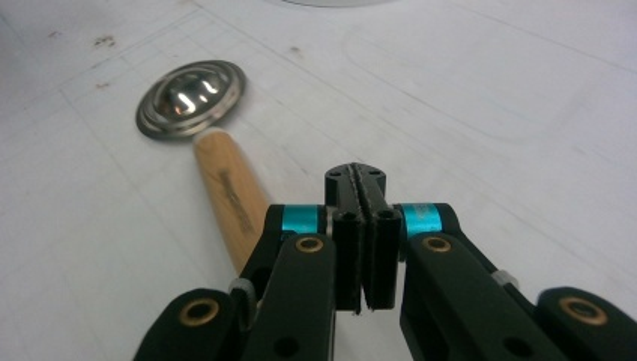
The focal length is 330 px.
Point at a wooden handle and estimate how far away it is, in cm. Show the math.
Location: (235, 194)
Edges: (212, 205), (259, 187)
Size in pixels = sqrt((259 - 212)^2 + (205 - 187)^2) = 50 px
Physical size: about 2.4 cm
Distance = focal length * physical size / size in pixels = 330 * 2.4 / 50 = 15.8 cm
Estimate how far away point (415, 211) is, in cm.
8.2
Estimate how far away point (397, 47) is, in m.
0.223
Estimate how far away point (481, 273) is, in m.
0.060
